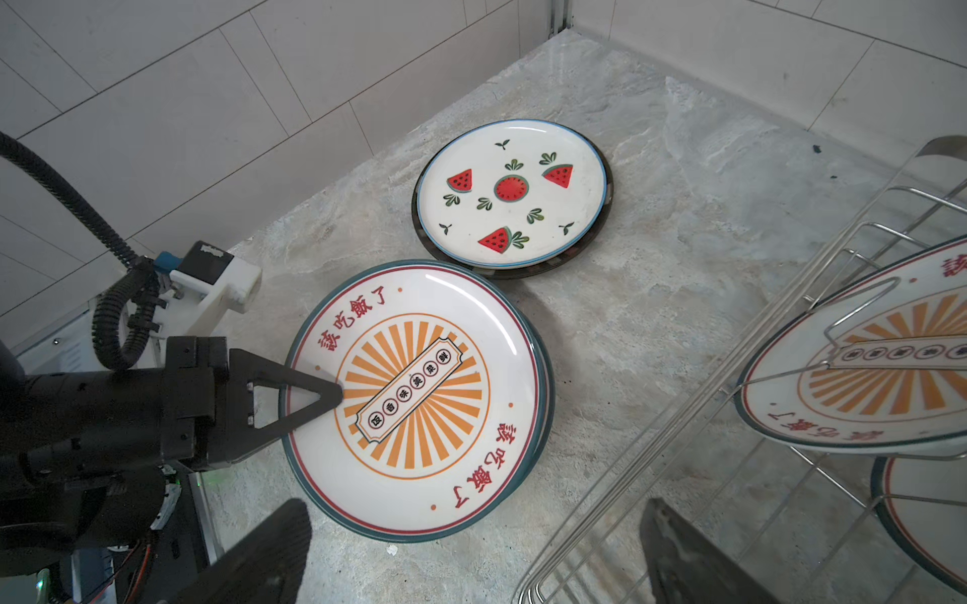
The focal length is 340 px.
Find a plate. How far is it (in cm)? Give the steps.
Position in the image: (511, 194)
Edges: (424, 169), (603, 223)
Span in pixels = √((603 − 424)² + (223 − 169)²) = 187 px
Actual span ≈ 21.9 cm
Depth = focal length × actual span / span in pixels = 340 × 21.9 / 187 = 39.8 cm
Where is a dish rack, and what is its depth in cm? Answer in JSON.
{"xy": [777, 502], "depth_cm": 24.5}
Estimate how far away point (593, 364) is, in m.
0.309
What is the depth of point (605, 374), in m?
0.303
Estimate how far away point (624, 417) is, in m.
0.286
